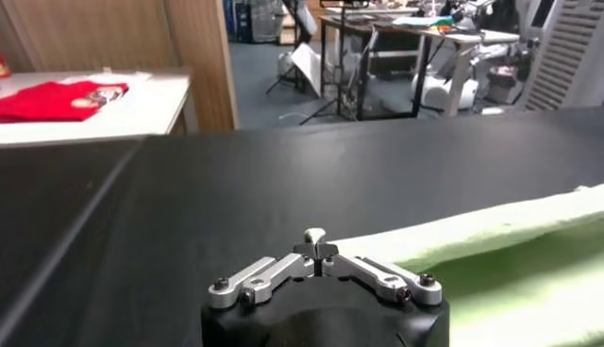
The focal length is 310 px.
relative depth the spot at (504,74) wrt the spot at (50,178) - 245 centimeters
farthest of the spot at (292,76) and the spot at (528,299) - the spot at (292,76)
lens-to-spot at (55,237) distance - 36 centimeters
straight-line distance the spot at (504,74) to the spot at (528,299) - 331 centimeters
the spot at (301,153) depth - 52 centimeters
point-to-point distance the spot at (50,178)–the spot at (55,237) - 15 centimeters
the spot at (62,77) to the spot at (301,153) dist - 89 centimeters
